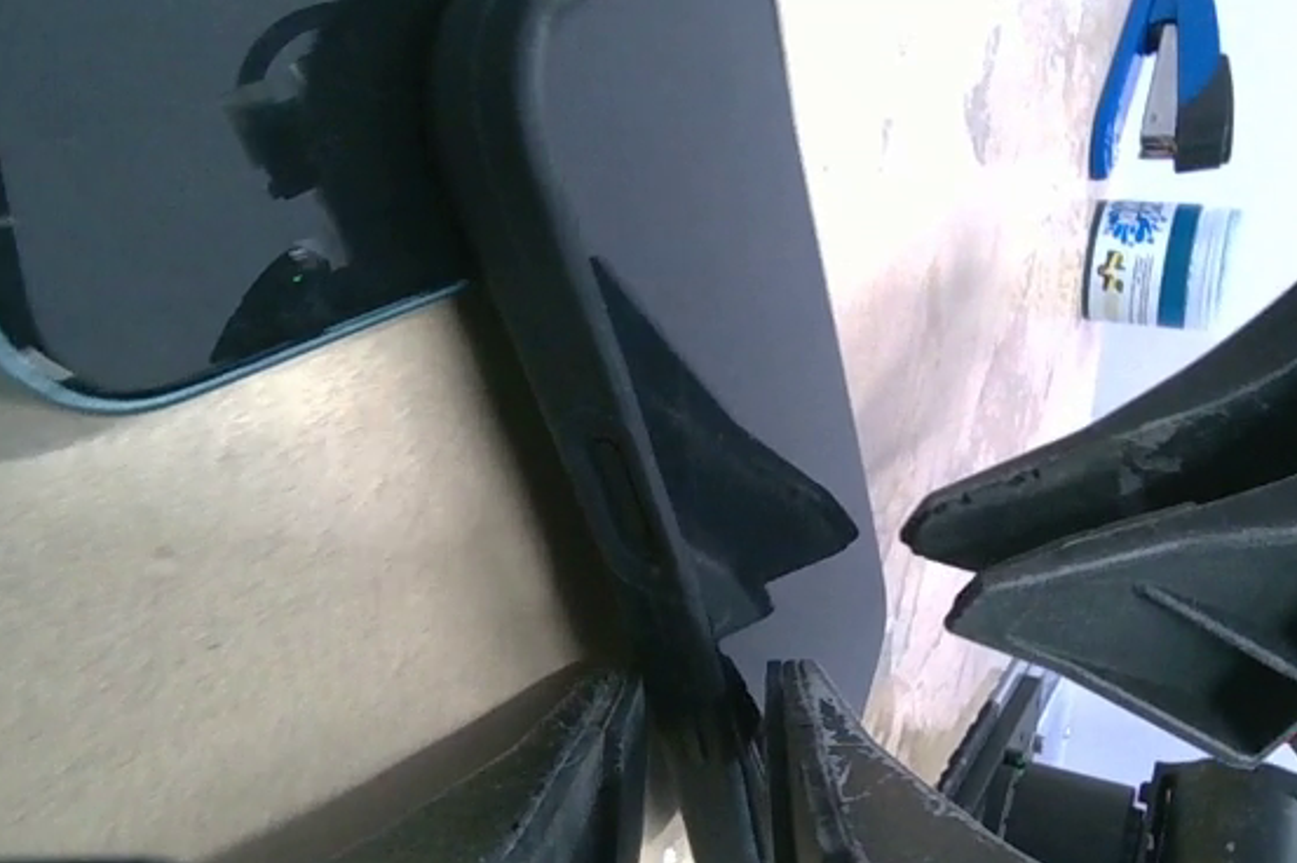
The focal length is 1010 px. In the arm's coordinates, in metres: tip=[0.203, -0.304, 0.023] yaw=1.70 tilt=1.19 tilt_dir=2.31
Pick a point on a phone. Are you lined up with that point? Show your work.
Phone: pixel (116, 113)
Where the gripper would land if it went straight down: (710, 681)
Gap right in the picture ≈ -0.072 m
Gap up in the picture ≈ 0.071 m
Picture right, in the arm's axes = (cos(yaw), sin(yaw)) = (cos(1.70), sin(1.70)) = (-0.129, 0.992)
Picture up, in the arm's axes = (-sin(yaw), cos(yaw)) = (-0.992, -0.129)
Move = gap right × picture right + gap up × picture up = -0.072 × (-0.129, 0.992) + 0.071 × (-0.992, -0.129) = (-0.061, -0.081) m
New position = tip + move = (0.203, -0.304) + (-0.061, -0.081) = (0.142, -0.385) m
Distance to move = √((-0.061)² + (-0.081)²) = 0.101 m
Lined up (within 0.02 m)? 0.101 ≥ 0.02, so no
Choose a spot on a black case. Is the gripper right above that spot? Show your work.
Black case: pixel (620, 160)
Where the gripper would land if it went straight down: (710, 681)
Gap right in the picture ≈ -0.020 m
Gap up in the picture ≈ 0.071 m
Picture right, in the arm's axes = (cos(yaw), sin(yaw)) = (cos(1.70), sin(1.70)) = (-0.129, 0.992)
Picture up, in the arm's axes = (-sin(yaw), cos(yaw)) = (-0.992, -0.129)
Move = gap right × picture right + gap up × picture up = -0.020 × (-0.129, 0.992) + 0.071 × (-0.992, -0.129) = (-0.068, -0.029) m
New position = tip + move = (0.203, -0.304) + (-0.068, -0.029) = (0.135, -0.333) m
Distance to move = √((-0.068)² + (-0.029)²) = 0.074 m
Lined up (within 0.02 m)? 0.074 ≥ 0.02, so no
